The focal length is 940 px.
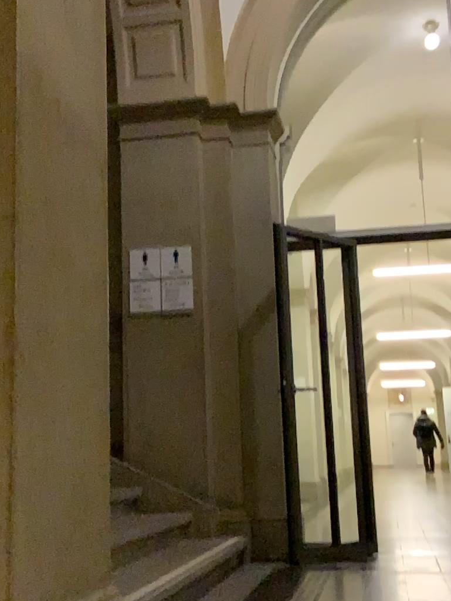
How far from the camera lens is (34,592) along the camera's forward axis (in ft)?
6.80

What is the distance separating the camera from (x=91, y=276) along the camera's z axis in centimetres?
263

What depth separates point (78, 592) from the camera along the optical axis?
2.38 metres

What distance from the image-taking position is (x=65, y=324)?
8.01 feet

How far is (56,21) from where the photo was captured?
2.60 metres

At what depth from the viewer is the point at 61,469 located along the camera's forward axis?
2.35 meters

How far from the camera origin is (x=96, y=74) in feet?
9.05

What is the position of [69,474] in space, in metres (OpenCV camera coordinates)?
(-0.40, 0.44, 2.40)

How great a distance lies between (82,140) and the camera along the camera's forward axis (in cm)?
267

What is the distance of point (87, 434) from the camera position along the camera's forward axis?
253 cm
